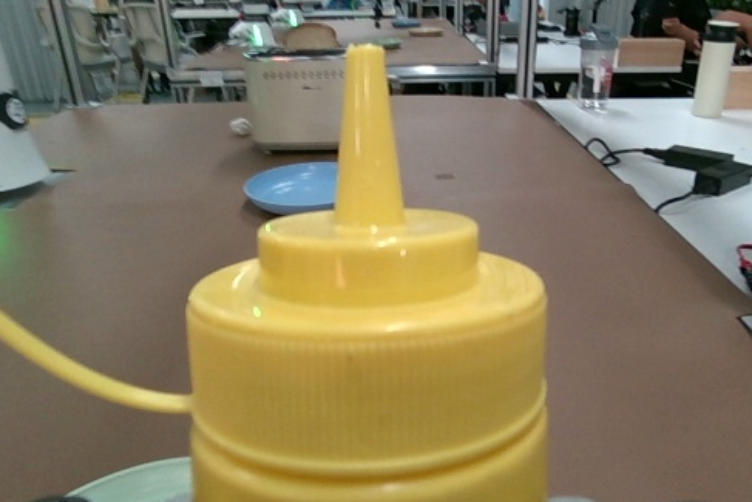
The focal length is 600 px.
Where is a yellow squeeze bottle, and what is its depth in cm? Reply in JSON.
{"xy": [368, 379], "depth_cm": 7.5}
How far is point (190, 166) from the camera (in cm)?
105.0
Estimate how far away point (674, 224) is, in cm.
80.8
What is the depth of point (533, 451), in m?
0.090
